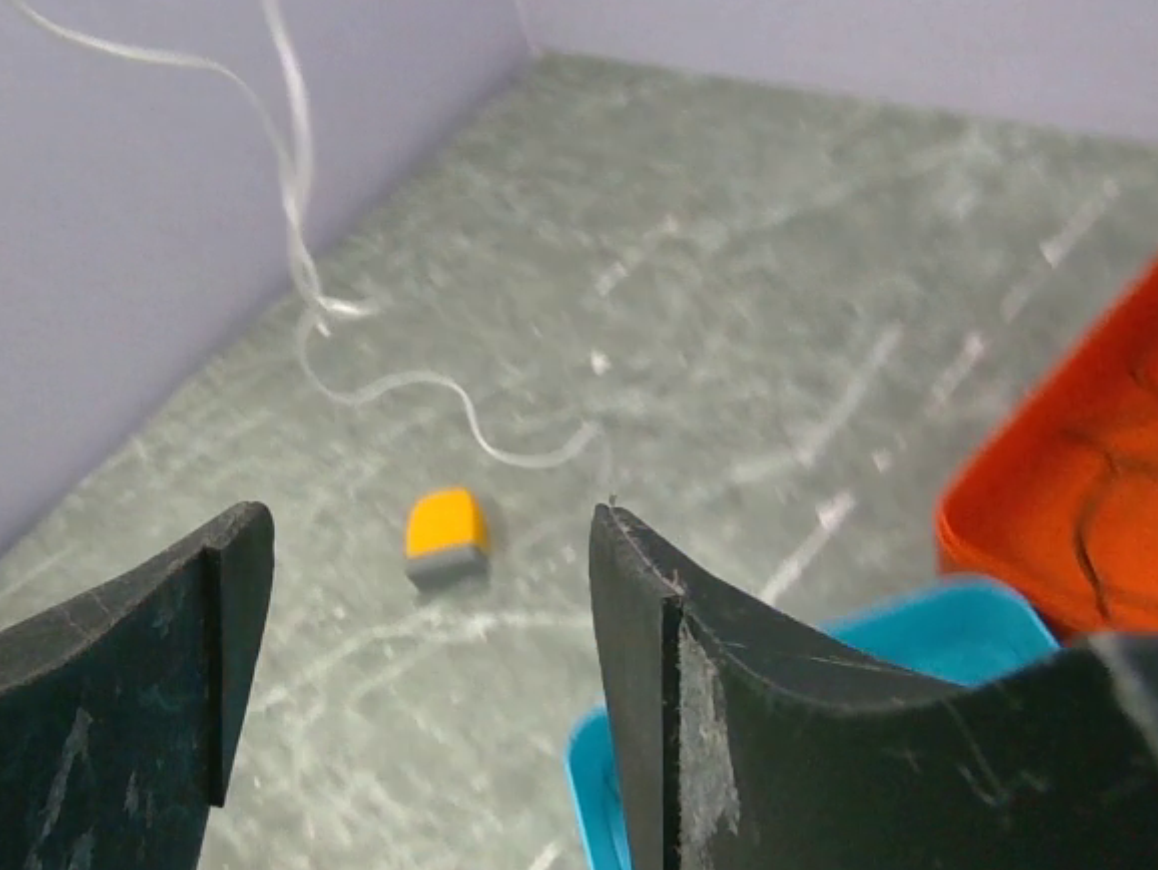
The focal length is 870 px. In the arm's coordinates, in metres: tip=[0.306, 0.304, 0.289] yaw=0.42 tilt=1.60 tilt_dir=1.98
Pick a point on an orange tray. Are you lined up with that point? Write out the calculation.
Orange tray: at (1122, 502)
Spot straight below the gripper: below the image
Error right in the image ≈ 0.191 m
Error up in the image ≈ 0.136 m
Image right, in the arm's axes = (cos(yaw), sin(yaw)) = (cos(0.42), sin(0.42)) = (0.913, 0.408)
Image up, in the arm's axes = (-sin(yaw), cos(yaw)) = (-0.408, 0.913)
Move = error right · image right + error up · image up = 0.191 · (0.913, 0.408) + 0.136 · (-0.408, 0.913) = (0.119, 0.202) m
New position = tip + move = (0.306, 0.304) + (0.119, 0.202) = (0.425, 0.506) m
Distance to move = √(0.119² + 0.202²) = 0.234 m
Lined up (within 0.02 m)? 0.234 ≥ 0.02, so no
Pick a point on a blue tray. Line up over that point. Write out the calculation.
Blue tray: at (962, 632)
Spot straight below the gripper: below the image
Error right in the image ≈ 0.109 m
Error up in the image ≈ 0.083 m
Image right, in the arm's axes = (cos(yaw), sin(yaw)) = (cos(0.42), sin(0.42)) = (0.913, 0.408)
Image up, in the arm's axes = (-sin(yaw), cos(yaw)) = (-0.408, 0.913)
Move = error right · image right + error up · image up = 0.109 · (0.913, 0.408) + 0.083 · (-0.408, 0.913) = (0.066, 0.120) m
New position = tip + move = (0.306, 0.304) + (0.066, 0.120) = (0.372, 0.424) m
Distance to move = √(0.066² + 0.120²) = 0.137 m
Lined up before the move (within 0.02 m)? 0.137 ≥ 0.02, so no
